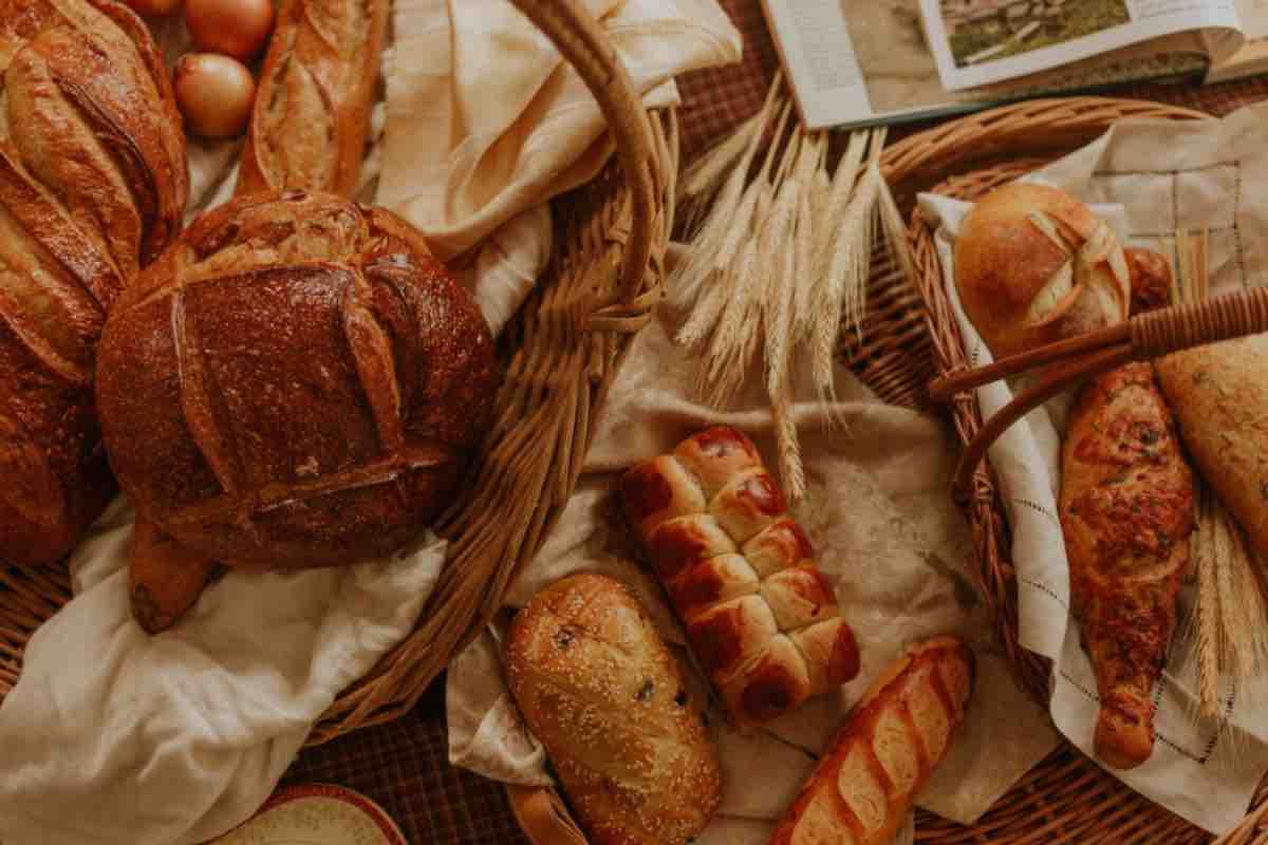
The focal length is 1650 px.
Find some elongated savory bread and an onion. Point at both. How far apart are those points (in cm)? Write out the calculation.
Elongated savory bread: at (1124, 545), depth ≈ 107.8 cm
Onion: at (215, 94), depth ≈ 115.5 cm
Offset in the image plane ≈ 68.8 cm
Depth offset = 115.5 − 107.8 = 7.7 cm
Total distance = √(offset in the image plane² + depth offset²) = √(68.8² + 7.7²) = 69.2 cm
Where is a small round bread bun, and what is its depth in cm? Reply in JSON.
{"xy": [1039, 268], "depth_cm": 107.6}
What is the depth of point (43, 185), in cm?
106.4
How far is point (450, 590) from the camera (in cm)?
105.2
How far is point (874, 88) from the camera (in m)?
1.264
